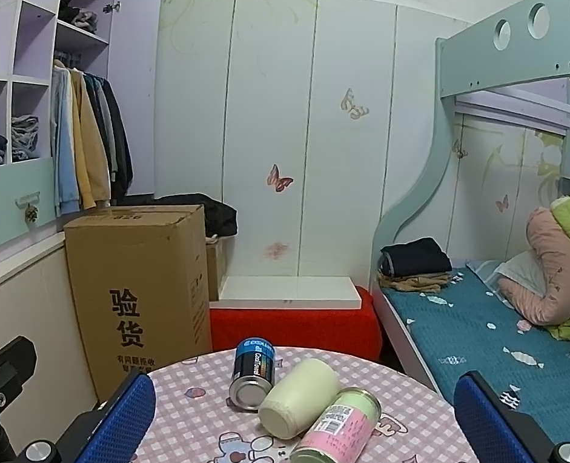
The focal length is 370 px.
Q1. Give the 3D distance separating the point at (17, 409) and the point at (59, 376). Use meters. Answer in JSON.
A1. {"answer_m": 0.27}

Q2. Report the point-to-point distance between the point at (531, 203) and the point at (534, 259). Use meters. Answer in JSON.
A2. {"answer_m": 0.57}

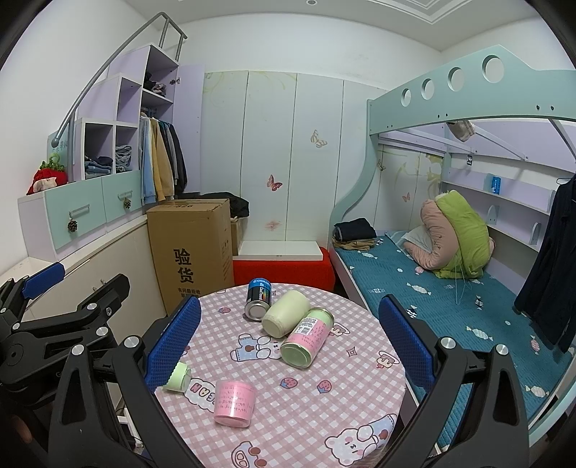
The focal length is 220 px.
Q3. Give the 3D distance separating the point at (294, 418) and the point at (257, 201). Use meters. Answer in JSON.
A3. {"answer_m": 1.67}

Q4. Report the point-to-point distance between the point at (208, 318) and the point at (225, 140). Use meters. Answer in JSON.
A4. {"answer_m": 1.51}

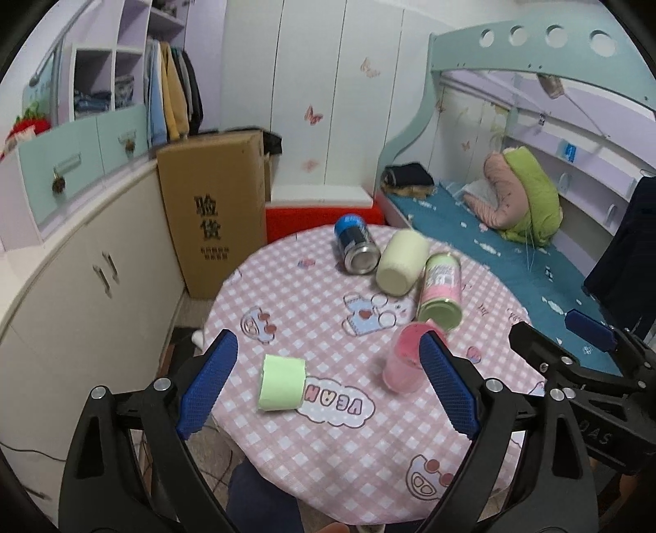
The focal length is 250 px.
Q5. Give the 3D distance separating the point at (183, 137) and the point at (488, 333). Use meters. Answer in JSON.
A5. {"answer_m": 1.47}

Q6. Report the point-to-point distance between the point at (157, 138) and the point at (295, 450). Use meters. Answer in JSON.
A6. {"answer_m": 1.26}

